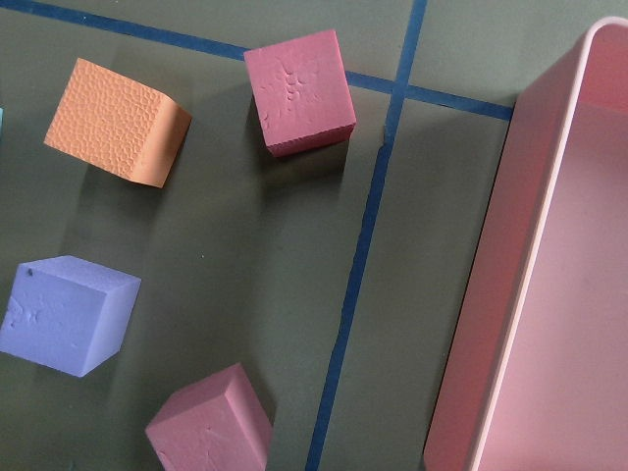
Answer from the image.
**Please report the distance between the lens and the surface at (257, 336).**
About 35.0 cm.

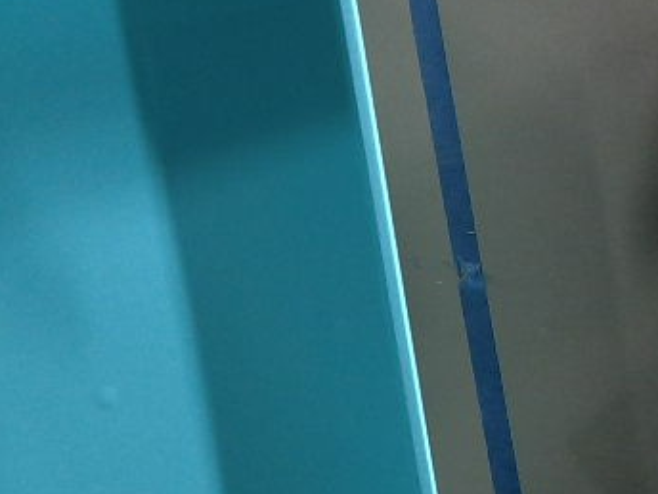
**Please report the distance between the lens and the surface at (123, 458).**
About 34.2 cm.

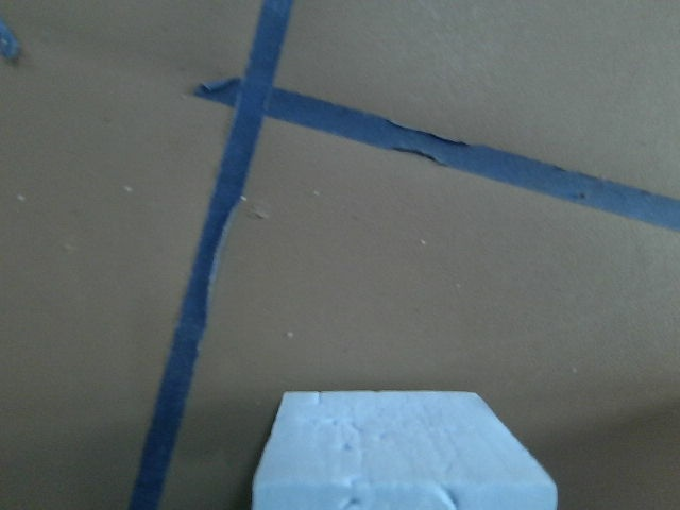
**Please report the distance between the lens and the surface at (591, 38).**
About 15.9 cm.

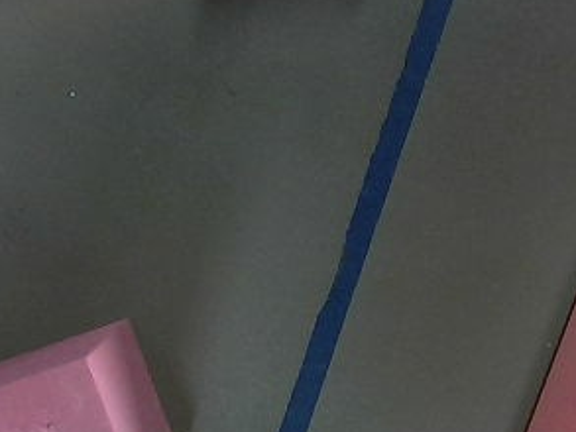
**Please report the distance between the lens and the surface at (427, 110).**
About 33.3 cm.

